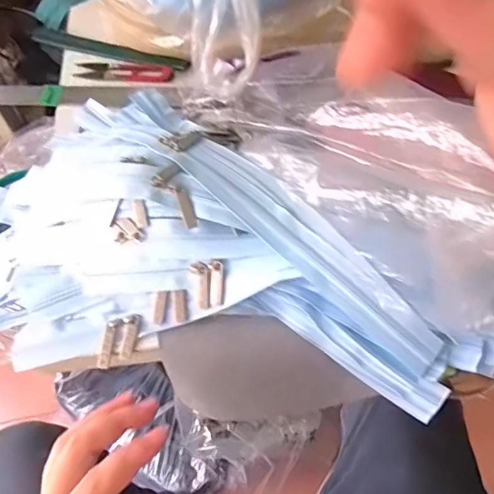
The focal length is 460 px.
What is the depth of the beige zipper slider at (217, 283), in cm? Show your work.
Edge pixels: (215, 259), (217, 306)
Actual span ≈ 3.9 cm
Span in pixels = sqrt((217 - 215)^2 + (306 - 259)^2) = 47 px
Distance = focal length * actual span / span in pixels = 460 * 3.9 / 47 = 38.2 cm
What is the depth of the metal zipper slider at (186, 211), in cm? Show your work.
Edge pixels: (181, 187), (192, 228)
Actual span ≈ 3.5 cm
Span in pixels = sqrt((192 - 181)^2 + (228 - 187)^2) = 42 px
Distance = focal length * actual span / span in pixels = 460 * 3.5 / 42 = 38.3 cm
